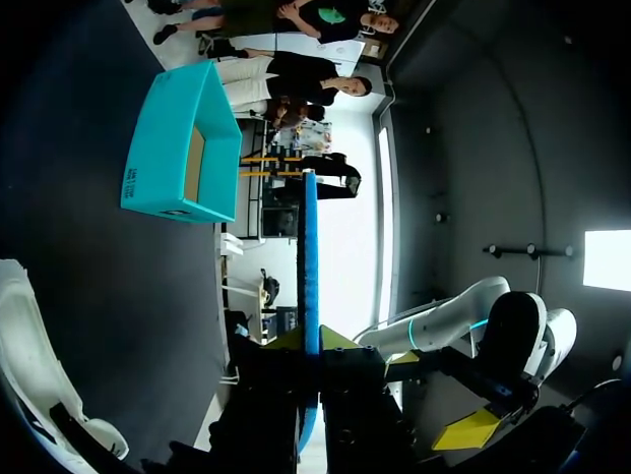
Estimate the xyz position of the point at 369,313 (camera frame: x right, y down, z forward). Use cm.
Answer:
(86.1, 121.8, 319.5)

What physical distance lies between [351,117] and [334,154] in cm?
135.6

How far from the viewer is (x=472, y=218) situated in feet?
7.038

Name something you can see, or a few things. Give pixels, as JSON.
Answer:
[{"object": "insole", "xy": [309, 259]}]

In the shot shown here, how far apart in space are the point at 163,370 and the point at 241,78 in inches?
66.17

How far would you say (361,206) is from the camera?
3236 millimetres

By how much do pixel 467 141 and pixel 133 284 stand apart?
3209mm

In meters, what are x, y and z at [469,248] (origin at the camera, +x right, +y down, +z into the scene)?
(1.955, 0.130, 2.207)

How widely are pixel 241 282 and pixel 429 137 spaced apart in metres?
3.706

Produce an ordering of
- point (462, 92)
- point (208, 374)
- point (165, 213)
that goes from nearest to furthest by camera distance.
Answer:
point (165, 213) → point (208, 374) → point (462, 92)

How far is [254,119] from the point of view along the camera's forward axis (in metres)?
2.766

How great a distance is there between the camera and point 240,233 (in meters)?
2.868

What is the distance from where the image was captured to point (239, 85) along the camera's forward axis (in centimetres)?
117.3

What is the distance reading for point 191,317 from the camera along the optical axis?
54.9 cm

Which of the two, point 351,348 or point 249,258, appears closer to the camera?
point 351,348

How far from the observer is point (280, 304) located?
3.006 meters

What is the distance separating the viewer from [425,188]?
300.1 centimetres

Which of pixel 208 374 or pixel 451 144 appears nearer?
pixel 208 374
